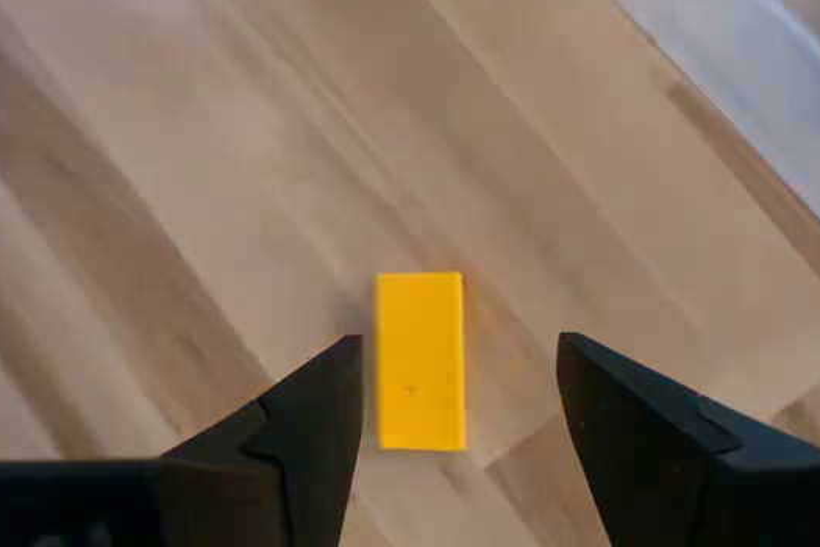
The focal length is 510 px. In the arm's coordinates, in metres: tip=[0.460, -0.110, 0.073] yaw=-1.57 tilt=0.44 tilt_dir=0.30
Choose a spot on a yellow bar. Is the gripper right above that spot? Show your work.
Yellow bar: at (420, 338)
Where the gripper would land: (476, 331)
Error right in the image ≈ -0.018 m
Error up in the image ≈ -0.001 m
Image right, in the arm's axes = (cos(yaw), sin(yaw)) = (cos(-1.57), sin(-1.57)) = (0.001, -1.000)
Image up, in the arm's axes = (-sin(yaw), cos(yaw)) = (1.000, 0.001)
Move = error right × image right + error up × image up = -0.018 × (0.001, -1.000) + (-0.001) × (1.000, 0.001) = (-0.001, 0.018) m
Target = tip + move = (0.460, -0.110) + (-0.001, 0.018) = (0.459, -0.092) m
Length of the move = √((-0.001)² + 0.018²) = 0.018 m
Lined up (within 0.02 m)? 0.018 < 0.02, so yes
